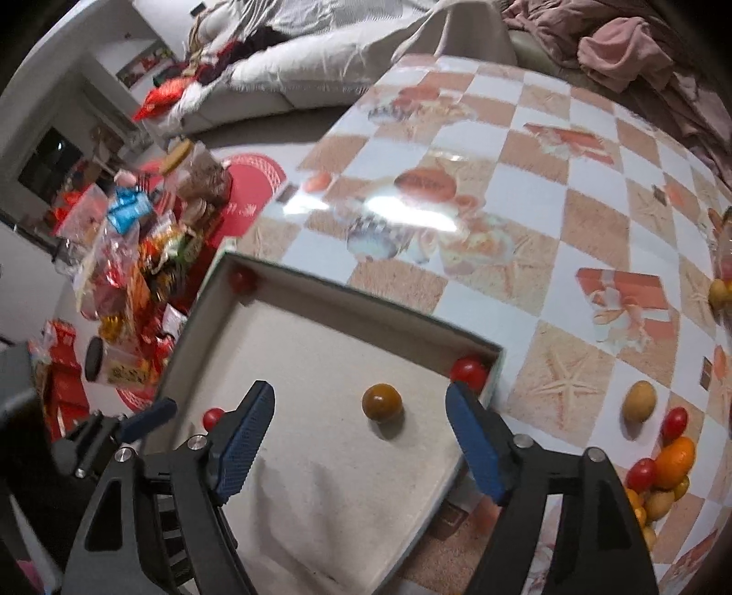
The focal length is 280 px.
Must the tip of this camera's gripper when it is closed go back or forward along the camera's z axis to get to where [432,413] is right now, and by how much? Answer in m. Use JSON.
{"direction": "forward", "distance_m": 0.024}

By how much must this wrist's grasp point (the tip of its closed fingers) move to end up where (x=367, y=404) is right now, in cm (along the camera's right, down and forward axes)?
(0.3, 1.4, 1.9)

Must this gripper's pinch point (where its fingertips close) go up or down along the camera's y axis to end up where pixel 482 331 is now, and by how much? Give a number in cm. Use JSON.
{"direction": "up", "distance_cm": 2.5}

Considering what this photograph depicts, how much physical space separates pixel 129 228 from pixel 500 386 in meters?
0.805

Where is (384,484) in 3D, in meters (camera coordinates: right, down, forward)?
(0.015, 0.102, 0.145)

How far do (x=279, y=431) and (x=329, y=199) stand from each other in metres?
0.195

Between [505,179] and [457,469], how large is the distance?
0.703 feet

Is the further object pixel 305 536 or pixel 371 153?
pixel 371 153

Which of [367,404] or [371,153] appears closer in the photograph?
[367,404]

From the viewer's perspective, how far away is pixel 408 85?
27.8 cm

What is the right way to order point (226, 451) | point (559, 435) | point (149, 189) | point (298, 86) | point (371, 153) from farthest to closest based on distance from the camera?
point (298, 86) → point (149, 189) → point (371, 153) → point (559, 435) → point (226, 451)

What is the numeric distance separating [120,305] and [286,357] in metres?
0.606

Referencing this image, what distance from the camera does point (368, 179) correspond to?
0.233m

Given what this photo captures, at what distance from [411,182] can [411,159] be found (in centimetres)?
3.3

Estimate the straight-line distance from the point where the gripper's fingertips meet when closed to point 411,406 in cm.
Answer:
4.5

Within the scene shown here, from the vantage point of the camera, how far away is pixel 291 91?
954 mm

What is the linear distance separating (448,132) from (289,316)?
0.230 metres

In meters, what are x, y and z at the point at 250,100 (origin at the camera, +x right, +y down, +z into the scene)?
(-0.585, -1.134, 1.106)

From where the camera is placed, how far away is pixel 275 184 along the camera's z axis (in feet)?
1.906

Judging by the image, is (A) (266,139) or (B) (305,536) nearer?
(B) (305,536)

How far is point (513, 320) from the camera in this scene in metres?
0.158

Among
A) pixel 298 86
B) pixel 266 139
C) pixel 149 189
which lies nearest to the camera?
pixel 149 189

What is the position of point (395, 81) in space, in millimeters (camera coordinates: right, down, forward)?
(50, -320, 290)

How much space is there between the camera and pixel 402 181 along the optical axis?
0.220 meters

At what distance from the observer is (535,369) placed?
0.144m

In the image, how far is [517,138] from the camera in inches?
7.99

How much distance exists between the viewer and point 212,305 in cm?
20.9
